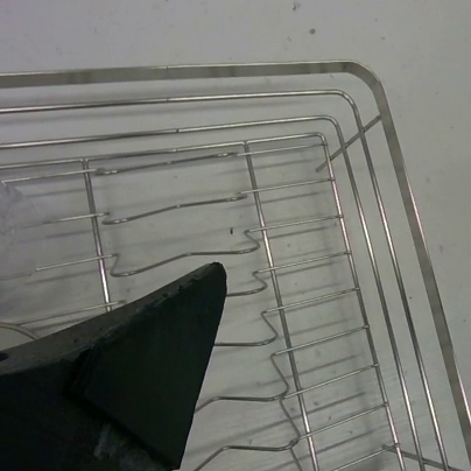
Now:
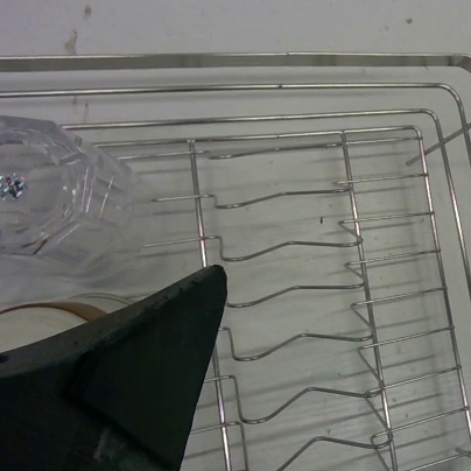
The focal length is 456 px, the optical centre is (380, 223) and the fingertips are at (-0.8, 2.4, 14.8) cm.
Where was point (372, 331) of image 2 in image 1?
[286, 337]
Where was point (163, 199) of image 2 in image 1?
[57, 221]
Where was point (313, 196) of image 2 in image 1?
[219, 207]
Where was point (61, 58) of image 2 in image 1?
out of view
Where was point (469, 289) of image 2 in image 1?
[378, 289]
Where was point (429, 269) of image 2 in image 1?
[344, 271]
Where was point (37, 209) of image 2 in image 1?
out of view
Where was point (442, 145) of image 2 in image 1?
[344, 150]
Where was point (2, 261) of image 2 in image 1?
out of view
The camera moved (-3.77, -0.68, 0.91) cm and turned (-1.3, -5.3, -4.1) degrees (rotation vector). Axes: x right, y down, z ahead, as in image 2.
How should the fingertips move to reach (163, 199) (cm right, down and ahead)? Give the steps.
In image 1: (57, 221)
Lens distortion: small
Without the rotation = (57, 221) rotated by (1.3, 5.3, 4.1) degrees = (118, 191)
Shift in x = 118 - 163 = -45 px
Pixels from centre = 118 - 380 = -262 px
Depth = (focal length × move right - pixels from centre × move ahead) / shift = (456 × (-3.77) - (-262) × 0.91) / (-45) = (-1719.12 - (-238.42)) / (-45) = -1480.7 / (-45) = 32.9 cm
Right of the camera = (x - centre x) × depth / focal length = (163 - 380) × 32.9 / 456 = -15.7 cm
Down from the camera = (y - centre y) × depth / focal length = (199 - 223) × 32.9 / 456 = -1.7 cm
Offset = (right, down, depth) - fingertips = (-15.7, -1.7, 32.9) - (-0.8, 2.4, 14.8) = (-14.9, -4.1, 18.1) cm
Between the fingers? no
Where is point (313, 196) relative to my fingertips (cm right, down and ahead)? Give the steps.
In image 1: (219, 207)
Lens distortion: small
Without the rotation = (219, 207) rotated by (1.3, 5.3, 4.1) degrees = (267, 188)
Shift in x = 267 - 313 = -46 px
Pixels from centre = 267 - 380 = -113 px
Depth = (focal length × move right - pixels from centre × move ahead) / shift = (456 × (-3.77) - (-113) × 0.91) / (-46) = (-1719.12 - (-102.83)) / (-46) = -1616.29 / (-46) = 35.1 cm
Right of the camera = (x - centre x) × depth / focal length = (313 - 380) × 35.1 / 456 = -5.2 cm
Down from the camera = (y - centre y) × depth / focal length = (196 - 223) × 35.1 / 456 = -2.1 cm
Offset = (right, down, depth) - fingertips = (-5.2, -2.1, 35.1) - (-0.8, 2.4, 14.8) = (-4.4, -4.5, 20.3) cm
Between the fingers? no
